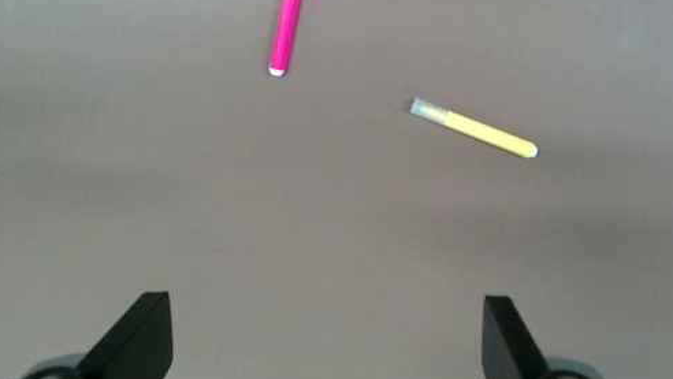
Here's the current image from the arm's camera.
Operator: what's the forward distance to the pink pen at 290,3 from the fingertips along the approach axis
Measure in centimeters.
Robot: I'd say 36.0 centimeters.
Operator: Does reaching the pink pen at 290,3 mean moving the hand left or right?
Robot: Left, I think.
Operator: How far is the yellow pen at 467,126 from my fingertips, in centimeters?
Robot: 38.3 centimeters, roughly.
